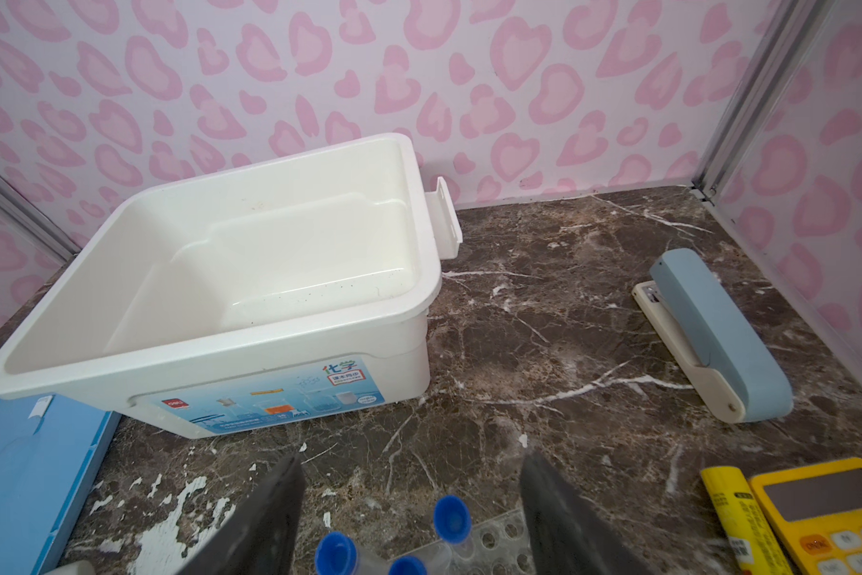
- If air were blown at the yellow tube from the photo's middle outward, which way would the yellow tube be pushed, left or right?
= right
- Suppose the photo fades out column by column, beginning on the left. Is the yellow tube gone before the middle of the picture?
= no
